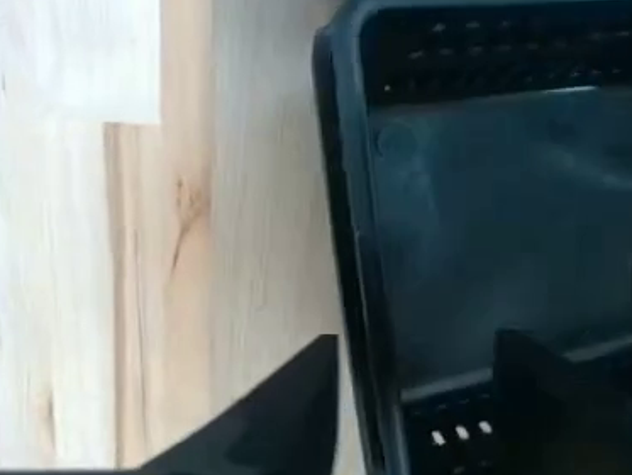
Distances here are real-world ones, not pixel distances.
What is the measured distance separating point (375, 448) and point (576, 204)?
125mm

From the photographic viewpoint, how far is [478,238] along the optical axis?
183mm

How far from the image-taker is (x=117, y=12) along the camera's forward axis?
21.4 cm

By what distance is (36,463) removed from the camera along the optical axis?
230mm

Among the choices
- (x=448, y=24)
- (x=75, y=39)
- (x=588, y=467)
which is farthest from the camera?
(x=75, y=39)

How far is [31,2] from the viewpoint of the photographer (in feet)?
0.693

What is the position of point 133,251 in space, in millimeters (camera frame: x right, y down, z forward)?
(-72, 6, 224)

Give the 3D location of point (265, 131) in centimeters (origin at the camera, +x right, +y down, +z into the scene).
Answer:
(-1.6, -3.4, 17.9)

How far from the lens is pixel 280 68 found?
0.178 m

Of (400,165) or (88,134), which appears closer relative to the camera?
(400,165)

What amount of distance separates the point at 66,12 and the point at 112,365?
0.447 ft

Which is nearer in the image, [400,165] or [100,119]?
[400,165]

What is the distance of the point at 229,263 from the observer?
183 millimetres

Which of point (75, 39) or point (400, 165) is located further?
point (75, 39)

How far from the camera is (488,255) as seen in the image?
0.604ft

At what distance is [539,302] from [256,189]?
0.349ft

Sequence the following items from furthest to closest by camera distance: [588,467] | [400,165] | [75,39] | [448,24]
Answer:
1. [75,39]
2. [400,165]
3. [448,24]
4. [588,467]

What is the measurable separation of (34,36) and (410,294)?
0.167m

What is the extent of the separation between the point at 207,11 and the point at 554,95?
13.3 centimetres

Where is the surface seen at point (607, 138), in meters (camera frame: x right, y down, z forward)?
(0.102, -0.035, 0.184)

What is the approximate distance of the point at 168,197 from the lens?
223 mm

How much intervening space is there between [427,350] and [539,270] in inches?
1.91

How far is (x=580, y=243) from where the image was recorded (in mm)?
187
